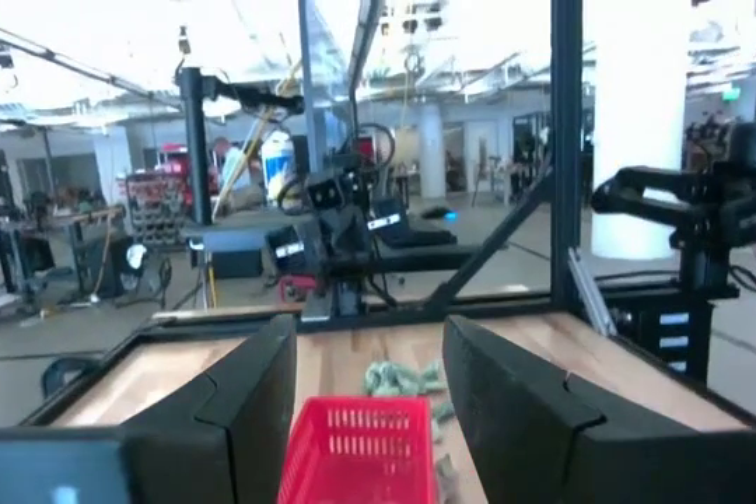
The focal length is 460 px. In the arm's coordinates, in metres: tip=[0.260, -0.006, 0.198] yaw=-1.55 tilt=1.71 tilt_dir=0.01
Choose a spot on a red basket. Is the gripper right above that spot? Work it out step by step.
Red basket: at (352, 448)
Where the gripper would land: below the picture
Offset right in the picture ~ -0.007 m
Offset up in the picture ~ 0.275 m
Picture right, in the arm's axes = (cos(yaw), sin(yaw)) = (cos(-1.55), sin(-1.55)) = (0.021, -1.000)
Picture up, in the arm's axes = (-sin(yaw), cos(yaw)) = (1.000, 0.021)
Move = offset right * picture right + offset up * picture up = -0.007 * (0.021, -1.000) + 0.275 * (1.000, 0.021) = (0.275, 0.013) m
Goal = tip + move = (0.260, -0.006) + (0.275, 0.013) = (0.535, 0.007) m
Distance to move = sqrt(0.275**2 + 0.013**2) = 0.275 m
Lined up (within 0.02 m)? 0.275 >= 0.02, so no
